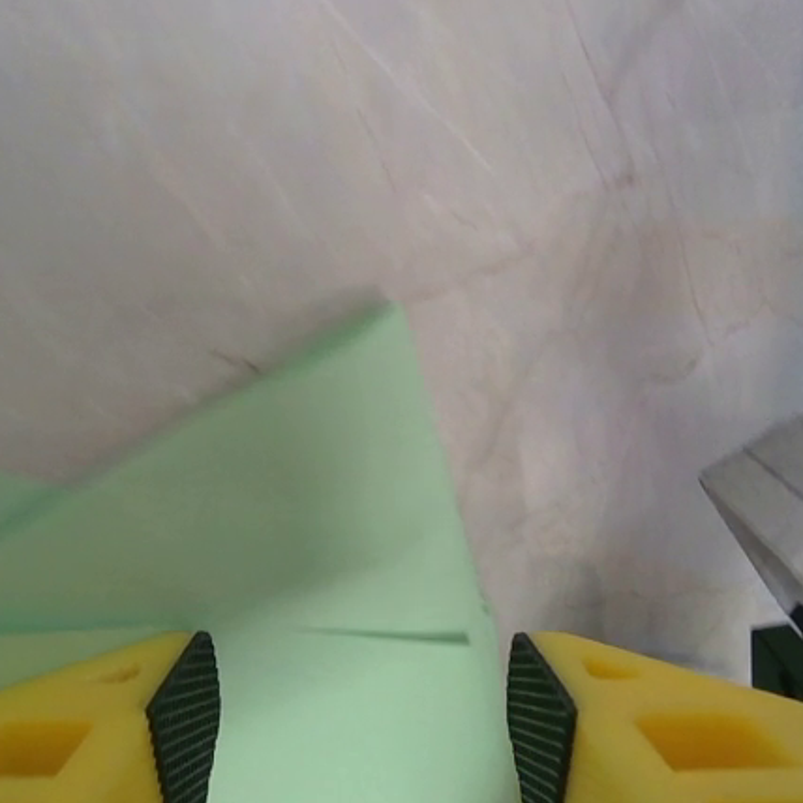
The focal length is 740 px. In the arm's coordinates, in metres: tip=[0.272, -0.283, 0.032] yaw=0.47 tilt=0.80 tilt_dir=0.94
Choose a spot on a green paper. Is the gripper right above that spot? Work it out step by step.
Green paper: at (295, 503)
Spot straight below the gripper: (283, 631)
Gap right in the picture ≈ 0.002 m
Gap up in the picture ≈ 0.018 m
Picture right, in the arm's axes = (cos(yaw), sin(yaw)) = (cos(0.47), sin(0.47)) = (0.892, 0.453)
Picture up, in the arm's axes = (-sin(yaw), cos(yaw)) = (-0.453, 0.892)
Move = gap right × picture right + gap up × picture up = 0.002 × (0.892, 0.453) + 0.018 × (-0.453, 0.892) = (-0.006, 0.017) m
Goal = tip + move = (0.272, -0.283) + (-0.006, 0.017) = (0.266, -0.266) m
Distance to move = √((-0.006)² + 0.017²) = 0.018 m
Lined up (within 0.02 m)? 0.018 < 0.02, so yes
